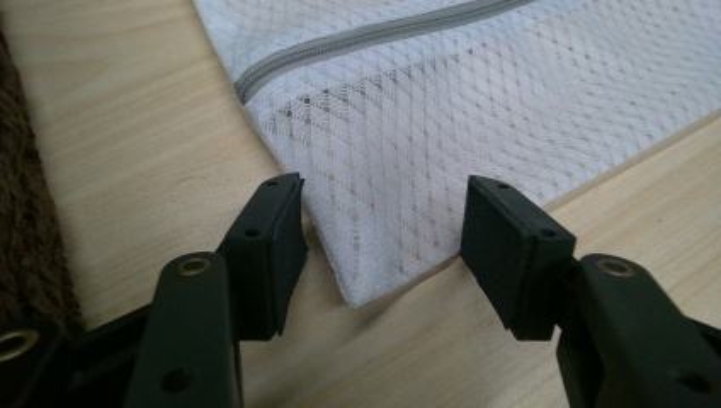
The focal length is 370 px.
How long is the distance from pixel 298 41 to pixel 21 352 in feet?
0.39

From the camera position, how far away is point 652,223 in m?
0.12

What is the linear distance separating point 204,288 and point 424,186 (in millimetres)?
74

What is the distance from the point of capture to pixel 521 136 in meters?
0.13

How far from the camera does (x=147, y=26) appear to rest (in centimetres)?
13.9

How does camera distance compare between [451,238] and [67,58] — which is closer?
[451,238]

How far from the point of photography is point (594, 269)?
68mm

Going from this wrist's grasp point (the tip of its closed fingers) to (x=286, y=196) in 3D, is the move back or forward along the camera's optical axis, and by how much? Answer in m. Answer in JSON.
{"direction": "back", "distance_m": 0.026}

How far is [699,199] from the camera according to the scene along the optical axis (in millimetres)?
123

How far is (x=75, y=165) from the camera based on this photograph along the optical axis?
114mm

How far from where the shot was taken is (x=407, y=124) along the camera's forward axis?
12.5 centimetres

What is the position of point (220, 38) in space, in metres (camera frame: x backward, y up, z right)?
(-0.137, 0.062, -0.052)

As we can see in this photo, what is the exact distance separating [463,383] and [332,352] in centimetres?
3.5

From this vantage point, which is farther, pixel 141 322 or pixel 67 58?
pixel 67 58

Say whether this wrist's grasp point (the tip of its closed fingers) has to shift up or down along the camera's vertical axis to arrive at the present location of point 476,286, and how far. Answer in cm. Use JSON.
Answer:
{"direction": "down", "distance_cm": 2.2}

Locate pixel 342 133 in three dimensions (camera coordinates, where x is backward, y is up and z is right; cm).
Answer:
(-12.0, 2.3, -0.6)

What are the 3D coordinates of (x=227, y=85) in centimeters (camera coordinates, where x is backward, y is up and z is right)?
(-13.0, 4.2, -4.7)

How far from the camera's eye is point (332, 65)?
0.424 ft

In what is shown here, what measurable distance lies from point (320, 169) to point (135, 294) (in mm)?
61

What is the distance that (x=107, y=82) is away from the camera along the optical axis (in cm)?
12.8

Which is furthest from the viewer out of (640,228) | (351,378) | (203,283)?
(640,228)

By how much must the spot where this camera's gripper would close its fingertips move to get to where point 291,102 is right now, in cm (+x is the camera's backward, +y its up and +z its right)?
(-0.9, 3.5, -3.2)

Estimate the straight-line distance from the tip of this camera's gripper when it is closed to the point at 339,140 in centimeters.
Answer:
2.9

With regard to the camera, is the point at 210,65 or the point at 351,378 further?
the point at 210,65

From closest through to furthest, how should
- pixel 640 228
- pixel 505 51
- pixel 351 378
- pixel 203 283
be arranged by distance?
1. pixel 203 283
2. pixel 351 378
3. pixel 640 228
4. pixel 505 51

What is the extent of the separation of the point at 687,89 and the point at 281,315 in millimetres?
171

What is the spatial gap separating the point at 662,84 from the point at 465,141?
8.6 centimetres
